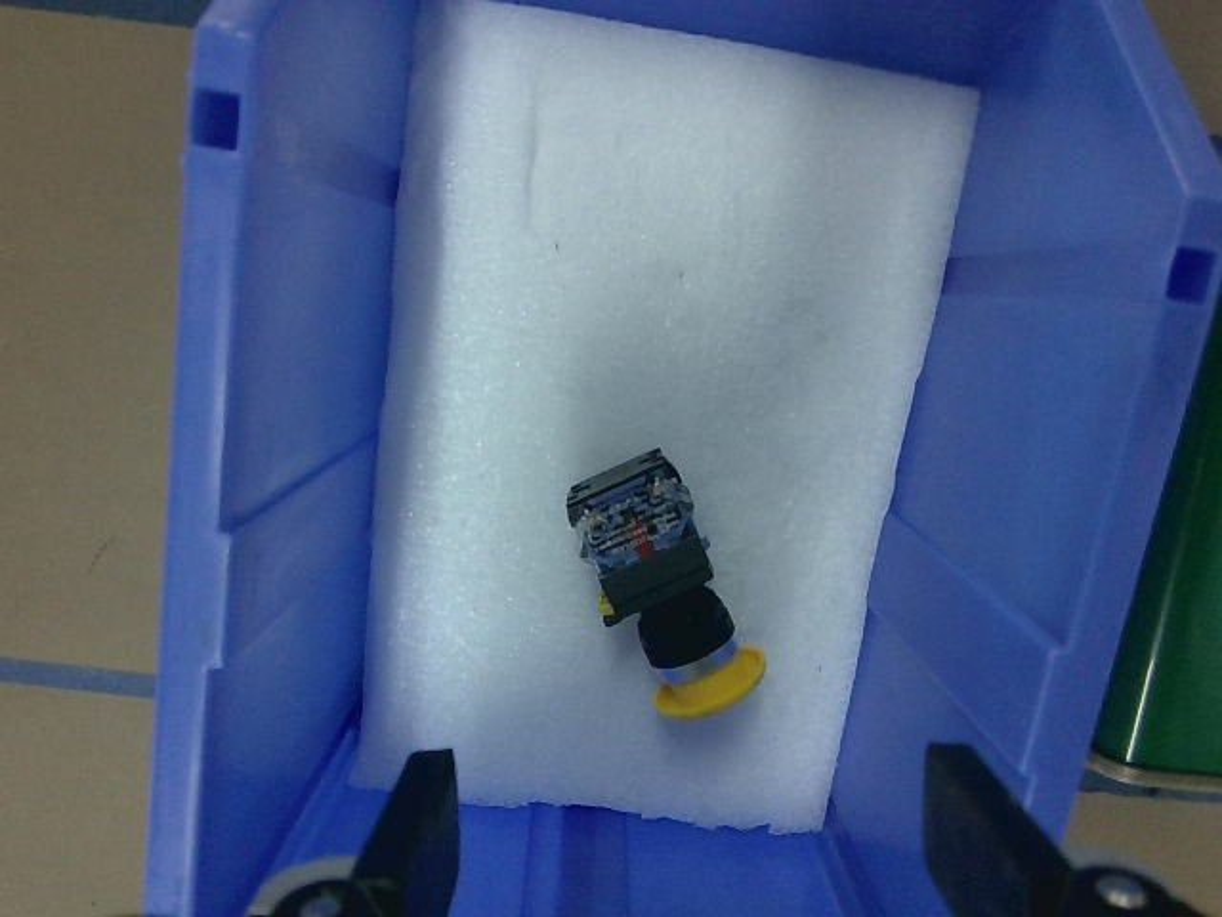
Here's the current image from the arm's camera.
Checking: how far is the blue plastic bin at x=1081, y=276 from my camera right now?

20.1 cm

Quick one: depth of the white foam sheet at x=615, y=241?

27.5 cm

